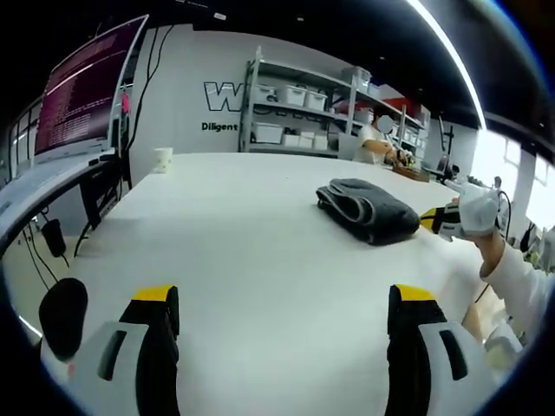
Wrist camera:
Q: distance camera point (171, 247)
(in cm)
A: 22 centimeters.
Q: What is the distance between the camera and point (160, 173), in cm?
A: 54 centimeters.
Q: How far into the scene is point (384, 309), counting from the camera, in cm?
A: 16 centimeters.
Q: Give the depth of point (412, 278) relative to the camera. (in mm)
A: 201 millimeters.
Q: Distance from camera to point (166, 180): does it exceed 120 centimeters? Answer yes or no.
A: No.
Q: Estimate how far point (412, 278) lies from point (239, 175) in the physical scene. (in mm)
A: 552 millimeters.
